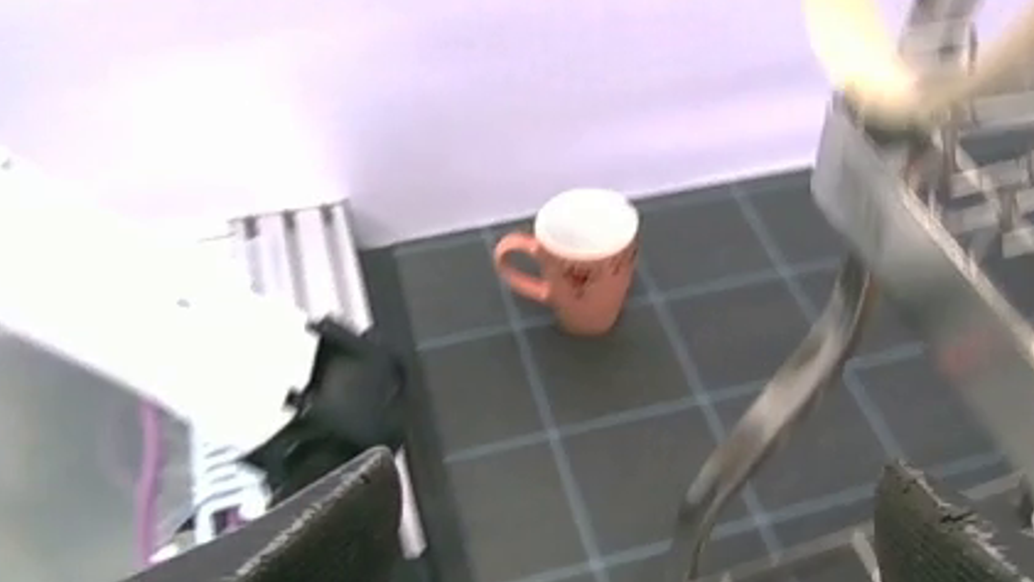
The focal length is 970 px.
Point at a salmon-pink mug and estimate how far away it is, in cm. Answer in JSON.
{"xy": [580, 244], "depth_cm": 67.5}
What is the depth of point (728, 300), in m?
0.743
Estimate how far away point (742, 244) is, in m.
0.788
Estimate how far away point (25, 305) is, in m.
0.409
